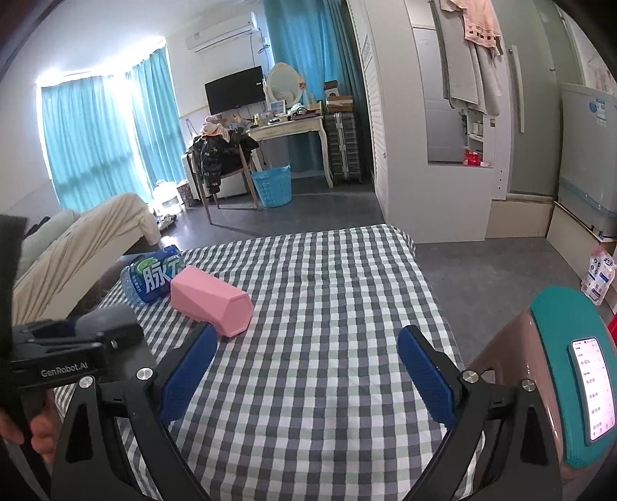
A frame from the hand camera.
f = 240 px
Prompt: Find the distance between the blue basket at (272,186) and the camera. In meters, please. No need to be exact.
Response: The camera sees the blue basket at (272,186) at a depth of 1.94 m.

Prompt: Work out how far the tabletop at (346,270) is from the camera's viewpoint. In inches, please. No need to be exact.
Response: From where the picture was taken, the tabletop at (346,270) is about 13 in away.

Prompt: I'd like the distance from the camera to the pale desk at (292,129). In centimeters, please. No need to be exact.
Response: From the lens, the pale desk at (292,129) is about 198 cm away.

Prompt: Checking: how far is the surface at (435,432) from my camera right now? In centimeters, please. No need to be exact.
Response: The surface at (435,432) sits 13 cm from the camera.

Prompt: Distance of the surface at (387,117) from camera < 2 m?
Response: yes

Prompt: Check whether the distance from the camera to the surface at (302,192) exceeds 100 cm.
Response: yes

